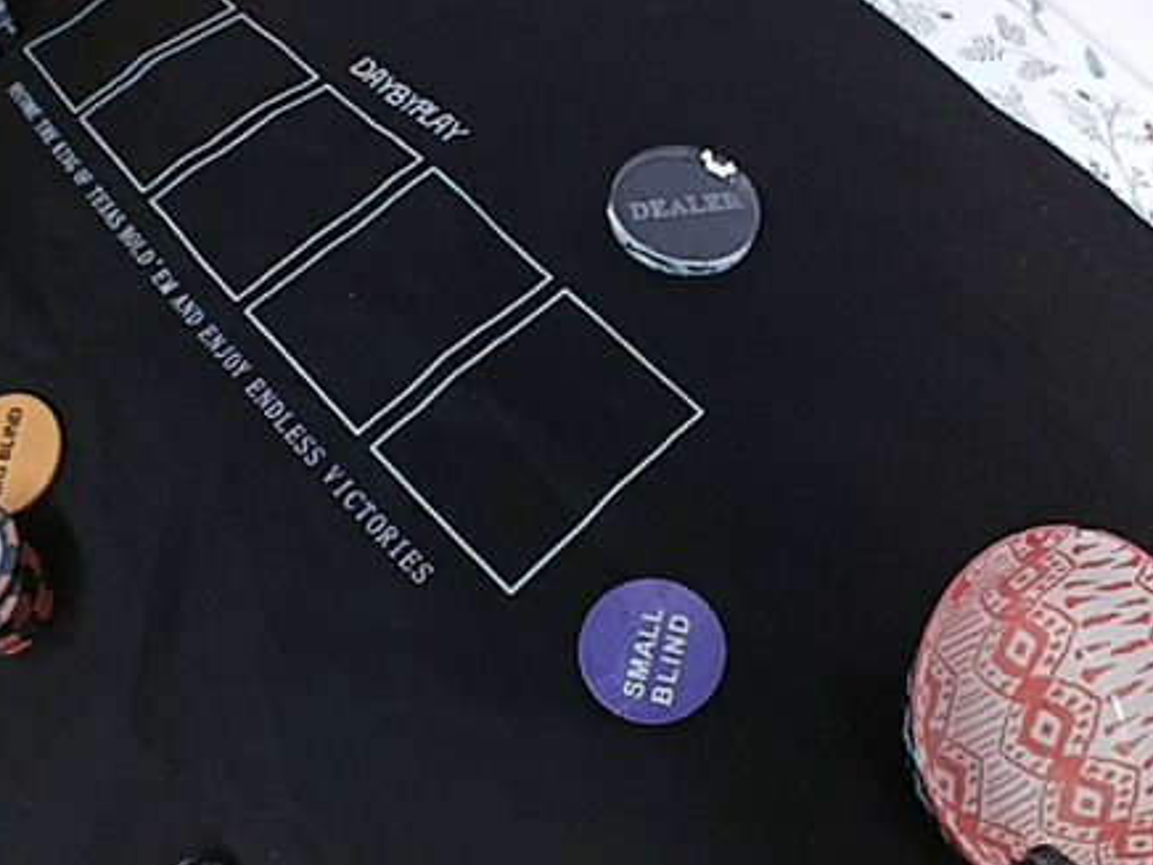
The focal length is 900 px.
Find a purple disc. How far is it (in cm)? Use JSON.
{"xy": [651, 646], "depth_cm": 28.2}
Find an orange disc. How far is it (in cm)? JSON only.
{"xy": [6, 461], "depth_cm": 28.2}
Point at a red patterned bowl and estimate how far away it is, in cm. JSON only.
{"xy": [1069, 712], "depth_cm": 27.6}
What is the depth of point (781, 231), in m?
0.353
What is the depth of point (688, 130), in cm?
37.0
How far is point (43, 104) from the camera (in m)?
0.352
